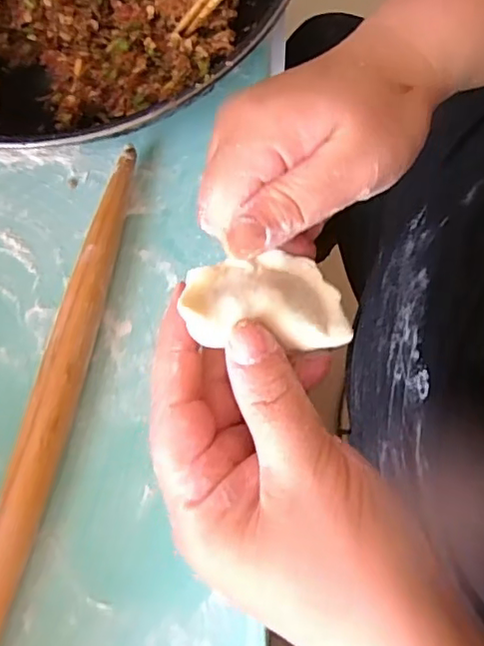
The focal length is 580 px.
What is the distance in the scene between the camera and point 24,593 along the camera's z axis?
0.367 meters

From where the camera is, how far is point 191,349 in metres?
0.203

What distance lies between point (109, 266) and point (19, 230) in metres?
0.079

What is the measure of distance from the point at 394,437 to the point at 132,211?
0.225 m

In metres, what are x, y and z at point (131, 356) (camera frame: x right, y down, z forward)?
(-0.066, 0.014, 0.387)

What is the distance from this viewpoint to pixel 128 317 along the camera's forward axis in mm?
390

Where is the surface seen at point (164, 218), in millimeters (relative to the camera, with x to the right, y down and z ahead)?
(-51, -78, 400)

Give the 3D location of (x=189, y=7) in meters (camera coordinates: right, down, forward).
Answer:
(-0.038, -0.231, 0.389)

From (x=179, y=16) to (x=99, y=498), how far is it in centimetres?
32.0

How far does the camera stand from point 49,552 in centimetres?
36.9

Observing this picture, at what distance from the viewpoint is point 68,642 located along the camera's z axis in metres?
0.363

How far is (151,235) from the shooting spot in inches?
15.66

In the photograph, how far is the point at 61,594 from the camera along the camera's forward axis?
1.202 ft

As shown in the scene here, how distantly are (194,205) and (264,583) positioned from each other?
26.7cm

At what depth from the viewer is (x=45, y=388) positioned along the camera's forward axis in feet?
1.170

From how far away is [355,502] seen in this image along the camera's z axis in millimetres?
180

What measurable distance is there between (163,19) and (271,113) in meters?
0.277

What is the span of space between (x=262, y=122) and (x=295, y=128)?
11mm
